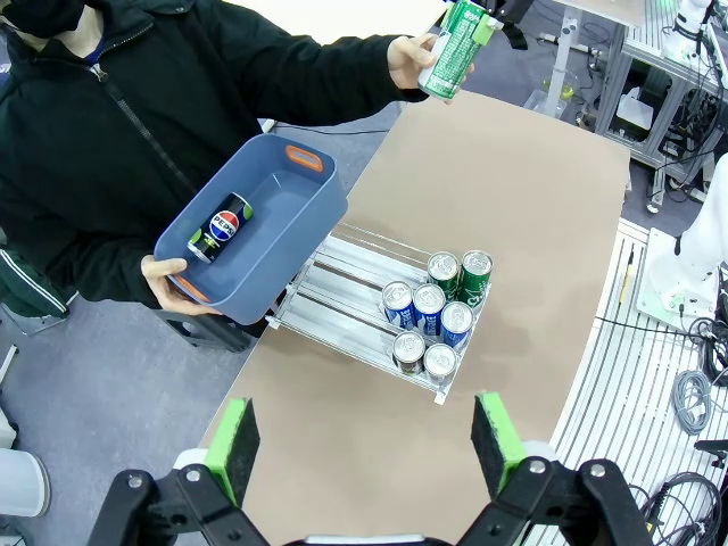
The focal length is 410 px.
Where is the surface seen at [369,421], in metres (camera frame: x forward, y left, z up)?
(0.719, -0.006, -0.268)

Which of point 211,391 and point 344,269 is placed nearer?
point 344,269

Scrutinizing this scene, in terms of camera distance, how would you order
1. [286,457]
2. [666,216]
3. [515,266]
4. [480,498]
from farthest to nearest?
[666,216]
[515,266]
[286,457]
[480,498]

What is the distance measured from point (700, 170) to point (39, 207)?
8.878 feet

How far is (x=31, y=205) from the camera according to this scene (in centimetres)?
49.1

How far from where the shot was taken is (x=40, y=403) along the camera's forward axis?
1.798 m

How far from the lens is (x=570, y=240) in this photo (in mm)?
796

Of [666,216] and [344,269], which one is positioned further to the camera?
[666,216]

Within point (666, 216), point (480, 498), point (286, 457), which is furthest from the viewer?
point (666, 216)

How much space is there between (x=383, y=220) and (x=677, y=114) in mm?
1861

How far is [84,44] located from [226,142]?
0.326m

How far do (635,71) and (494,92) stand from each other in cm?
87.7

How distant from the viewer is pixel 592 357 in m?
0.813

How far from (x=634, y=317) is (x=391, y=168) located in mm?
688

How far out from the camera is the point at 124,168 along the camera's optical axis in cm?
57.3

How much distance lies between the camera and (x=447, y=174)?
0.907 meters

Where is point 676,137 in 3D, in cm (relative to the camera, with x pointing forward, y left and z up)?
(156.0, -157.4, 70.1)

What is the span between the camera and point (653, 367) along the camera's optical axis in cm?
77.3

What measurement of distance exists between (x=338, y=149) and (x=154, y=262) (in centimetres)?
175.3

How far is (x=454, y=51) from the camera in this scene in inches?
16.99

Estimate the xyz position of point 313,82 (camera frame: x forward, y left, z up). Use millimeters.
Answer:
(633, 88, 325)

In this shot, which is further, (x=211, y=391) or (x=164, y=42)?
(x=211, y=391)

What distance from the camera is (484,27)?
1.313ft
